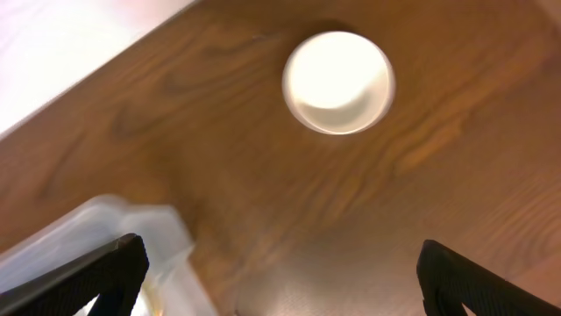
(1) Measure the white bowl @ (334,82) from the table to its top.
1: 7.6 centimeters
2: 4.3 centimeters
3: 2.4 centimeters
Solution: 2
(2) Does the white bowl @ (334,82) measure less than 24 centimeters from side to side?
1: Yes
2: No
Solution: 1
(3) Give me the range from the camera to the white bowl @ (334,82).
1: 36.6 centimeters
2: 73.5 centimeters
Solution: 1
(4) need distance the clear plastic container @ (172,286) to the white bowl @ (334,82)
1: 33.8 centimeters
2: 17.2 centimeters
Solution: 1
